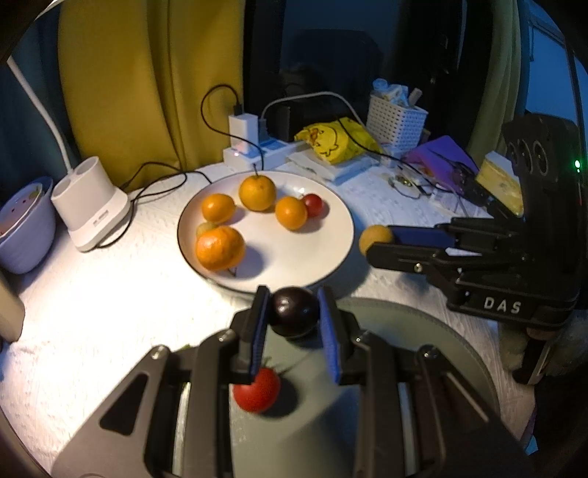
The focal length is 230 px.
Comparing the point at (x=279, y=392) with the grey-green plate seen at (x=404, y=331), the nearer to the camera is the point at (x=279, y=392).
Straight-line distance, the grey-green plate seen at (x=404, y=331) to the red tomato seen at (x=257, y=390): 134 mm.
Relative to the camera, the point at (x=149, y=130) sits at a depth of 245 mm.
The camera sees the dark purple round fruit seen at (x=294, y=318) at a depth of 104 mm.
